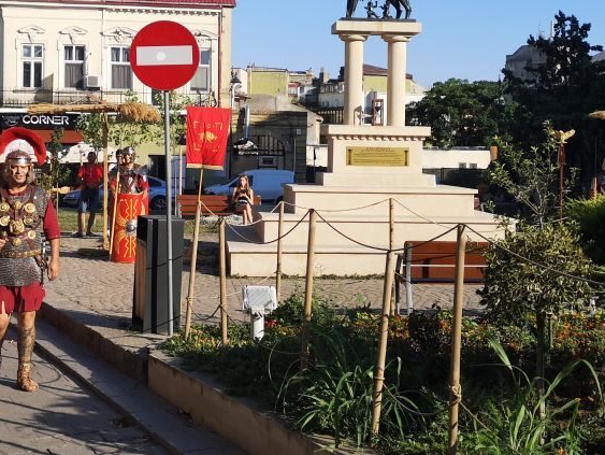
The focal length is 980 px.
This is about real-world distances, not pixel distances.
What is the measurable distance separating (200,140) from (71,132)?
6.79 metres

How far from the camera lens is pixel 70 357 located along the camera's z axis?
9.07 meters

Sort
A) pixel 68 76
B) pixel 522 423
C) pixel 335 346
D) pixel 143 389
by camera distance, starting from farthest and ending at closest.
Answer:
pixel 68 76, pixel 143 389, pixel 335 346, pixel 522 423

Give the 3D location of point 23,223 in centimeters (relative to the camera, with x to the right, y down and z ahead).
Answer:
(-216, -4, 755)

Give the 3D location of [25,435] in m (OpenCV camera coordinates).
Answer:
(-1.84, 1.37, 6.56)

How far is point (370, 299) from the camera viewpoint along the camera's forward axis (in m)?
11.6

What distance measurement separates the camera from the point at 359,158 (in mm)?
15584

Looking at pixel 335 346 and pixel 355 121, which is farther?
pixel 355 121

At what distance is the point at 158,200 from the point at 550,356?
2877 centimetres

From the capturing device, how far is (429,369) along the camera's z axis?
6.31 metres

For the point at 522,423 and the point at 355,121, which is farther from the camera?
the point at 355,121

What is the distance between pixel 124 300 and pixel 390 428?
271 inches

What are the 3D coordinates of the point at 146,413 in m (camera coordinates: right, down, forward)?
(-1.10, 1.30, 6.98)

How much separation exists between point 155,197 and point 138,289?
25741 millimetres

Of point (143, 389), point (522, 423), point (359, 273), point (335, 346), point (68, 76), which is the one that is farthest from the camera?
point (68, 76)

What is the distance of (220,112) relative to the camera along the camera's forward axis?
20.8 m

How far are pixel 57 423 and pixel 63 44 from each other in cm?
4287

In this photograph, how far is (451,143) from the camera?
54018mm

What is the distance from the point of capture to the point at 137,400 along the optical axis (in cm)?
736

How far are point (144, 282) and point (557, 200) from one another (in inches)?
148

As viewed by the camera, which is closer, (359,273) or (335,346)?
(335,346)

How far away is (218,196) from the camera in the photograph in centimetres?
2879

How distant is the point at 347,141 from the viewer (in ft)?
51.1
